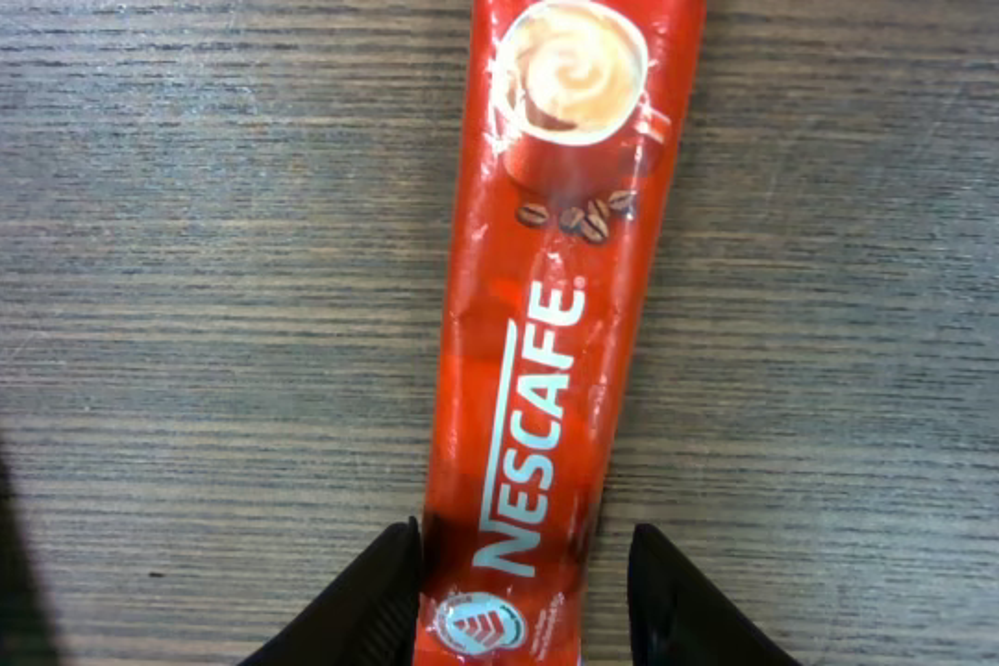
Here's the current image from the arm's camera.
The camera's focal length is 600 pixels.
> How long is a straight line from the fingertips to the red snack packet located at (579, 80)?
69 mm
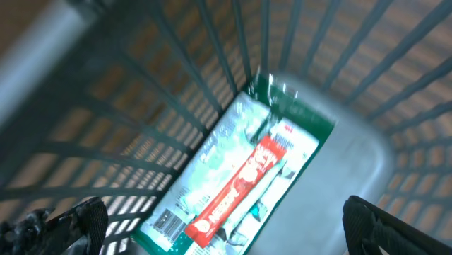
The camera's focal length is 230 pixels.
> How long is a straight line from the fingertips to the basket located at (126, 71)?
114 mm
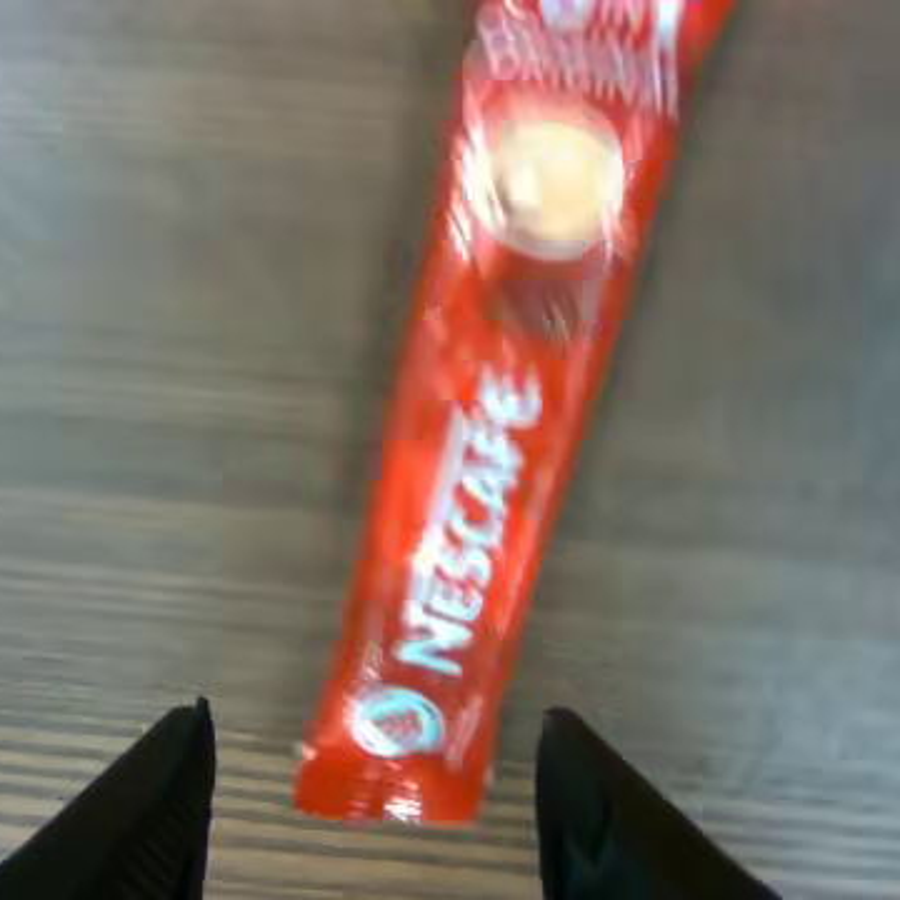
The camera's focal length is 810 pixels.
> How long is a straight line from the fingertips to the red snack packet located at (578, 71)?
85 mm
